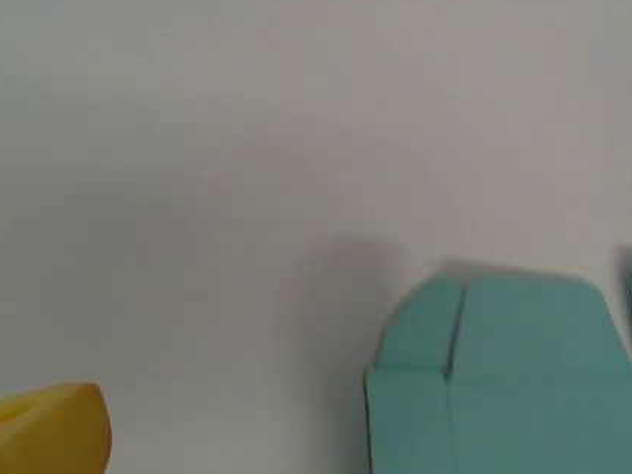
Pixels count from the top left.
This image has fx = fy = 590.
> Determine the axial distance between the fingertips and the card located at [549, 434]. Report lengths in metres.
0.09 metres
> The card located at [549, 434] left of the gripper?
nope
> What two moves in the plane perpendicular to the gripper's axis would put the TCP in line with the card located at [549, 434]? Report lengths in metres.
right 0.06 metres, down 0.11 metres
